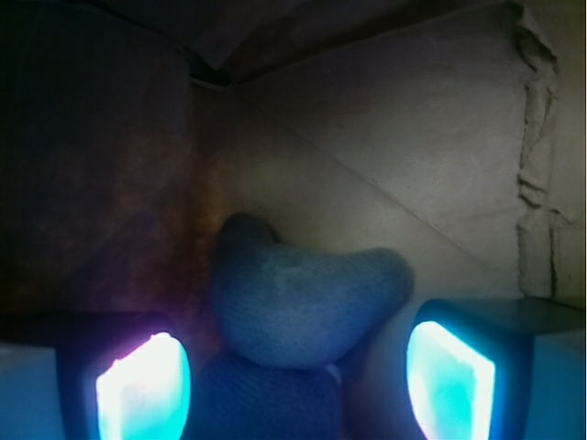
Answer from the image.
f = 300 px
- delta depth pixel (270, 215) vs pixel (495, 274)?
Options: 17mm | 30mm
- 30mm
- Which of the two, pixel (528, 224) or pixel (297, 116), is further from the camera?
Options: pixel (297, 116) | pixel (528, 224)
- pixel (297, 116)
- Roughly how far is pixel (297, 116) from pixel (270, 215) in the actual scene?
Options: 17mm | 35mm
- 35mm
